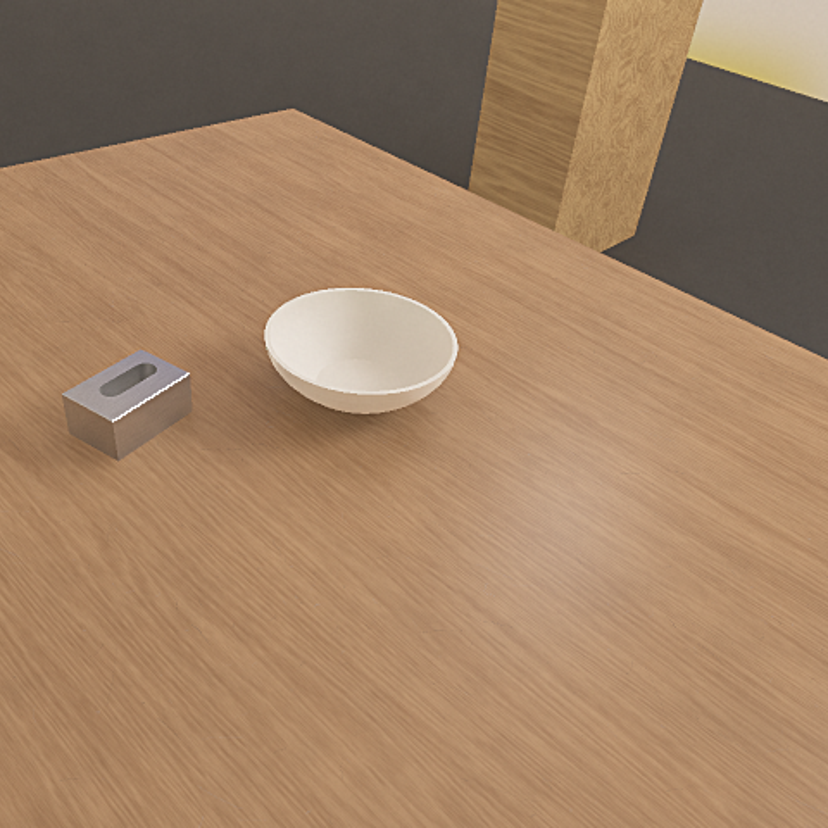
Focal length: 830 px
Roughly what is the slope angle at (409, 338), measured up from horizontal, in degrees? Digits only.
47

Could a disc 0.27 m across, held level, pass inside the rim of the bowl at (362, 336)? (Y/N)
N

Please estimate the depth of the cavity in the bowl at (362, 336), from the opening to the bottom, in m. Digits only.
0.04

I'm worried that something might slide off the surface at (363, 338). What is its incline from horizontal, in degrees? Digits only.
39

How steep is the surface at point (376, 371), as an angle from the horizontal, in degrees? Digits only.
2

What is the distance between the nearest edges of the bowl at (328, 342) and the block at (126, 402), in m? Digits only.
0.05

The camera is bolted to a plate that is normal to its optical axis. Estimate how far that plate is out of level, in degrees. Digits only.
52

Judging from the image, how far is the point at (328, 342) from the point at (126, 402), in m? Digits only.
0.17

